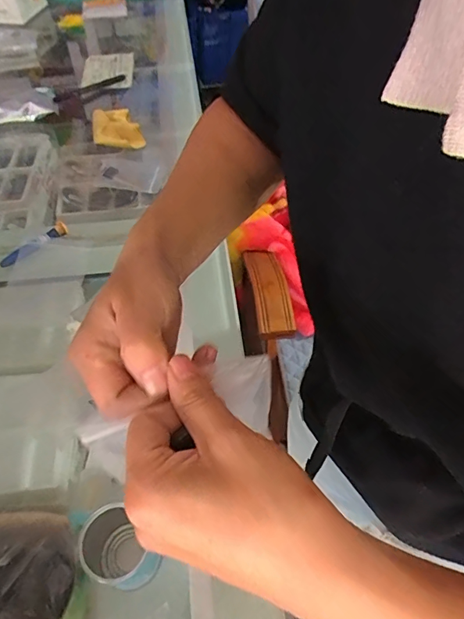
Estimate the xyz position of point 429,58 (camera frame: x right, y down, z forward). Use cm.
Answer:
(7.4, -9.3, 16.9)

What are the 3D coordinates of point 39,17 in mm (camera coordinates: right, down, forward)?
(-440, -667, 1021)

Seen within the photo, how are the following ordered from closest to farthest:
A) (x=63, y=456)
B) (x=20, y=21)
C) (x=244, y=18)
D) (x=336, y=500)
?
(x=336, y=500) → (x=63, y=456) → (x=20, y=21) → (x=244, y=18)

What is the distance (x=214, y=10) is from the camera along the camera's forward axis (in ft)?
5.869

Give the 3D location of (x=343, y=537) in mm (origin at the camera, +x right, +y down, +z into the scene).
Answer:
(39, 80, 153)

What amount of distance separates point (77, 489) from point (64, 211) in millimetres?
455

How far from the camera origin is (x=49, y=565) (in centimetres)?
51.4

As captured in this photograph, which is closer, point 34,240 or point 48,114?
point 34,240

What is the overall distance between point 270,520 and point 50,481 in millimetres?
521

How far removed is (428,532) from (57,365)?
542 mm

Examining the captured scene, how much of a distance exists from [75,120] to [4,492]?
2.132ft

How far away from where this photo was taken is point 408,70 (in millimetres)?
179

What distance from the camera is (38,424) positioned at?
62.2 centimetres

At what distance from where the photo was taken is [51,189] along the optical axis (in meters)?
0.792

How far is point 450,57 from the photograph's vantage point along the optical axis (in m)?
0.158

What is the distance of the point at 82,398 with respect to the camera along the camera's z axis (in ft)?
2.083

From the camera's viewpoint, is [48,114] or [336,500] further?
[48,114]

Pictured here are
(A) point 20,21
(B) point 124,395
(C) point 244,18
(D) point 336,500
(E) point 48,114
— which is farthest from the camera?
(C) point 244,18

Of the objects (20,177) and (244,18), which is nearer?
(20,177)

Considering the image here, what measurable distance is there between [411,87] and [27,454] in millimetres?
623

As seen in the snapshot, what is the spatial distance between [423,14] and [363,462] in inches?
11.48

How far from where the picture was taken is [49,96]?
2.443 feet

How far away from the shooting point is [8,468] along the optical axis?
1.931ft
